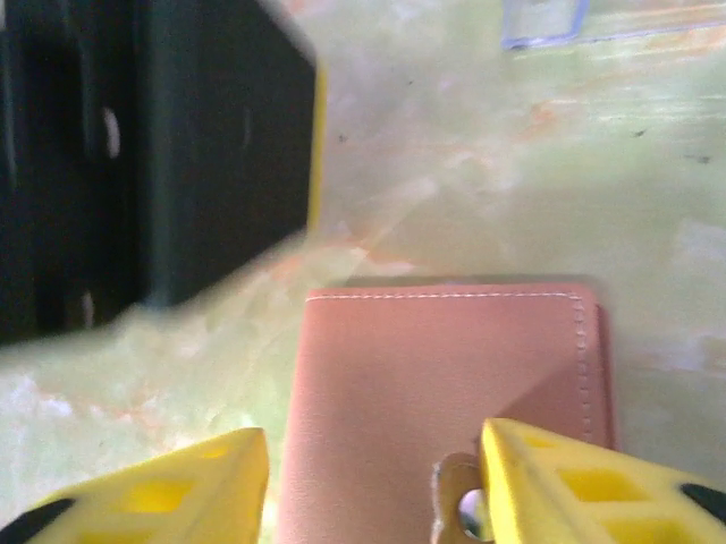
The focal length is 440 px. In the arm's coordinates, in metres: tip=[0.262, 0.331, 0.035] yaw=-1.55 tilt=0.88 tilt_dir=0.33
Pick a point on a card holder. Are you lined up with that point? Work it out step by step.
Card holder: at (442, 374)
Where the gripper would land if lowered vertically: (396, 446)
Offset right in the image ≈ 0.013 m
Offset up in the image ≈ 0.016 m
Image right, in the arm's axes = (cos(yaw), sin(yaw)) = (cos(-1.55), sin(-1.55)) = (0.021, -1.000)
Image up, in the arm's axes = (-sin(yaw), cos(yaw)) = (1.000, 0.021)
Move = offset right · image right + offset up · image up = 0.013 · (0.021, -1.000) + 0.016 · (1.000, 0.021) = (0.016, -0.013) m
New position = tip + move = (0.262, 0.331) + (0.016, -0.013) = (0.278, 0.318) m
Length of the move = √(0.016² + (-0.013)²) = 0.021 m
Lined up (within 0.02 m)? 0.021 ≥ 0.02, so no
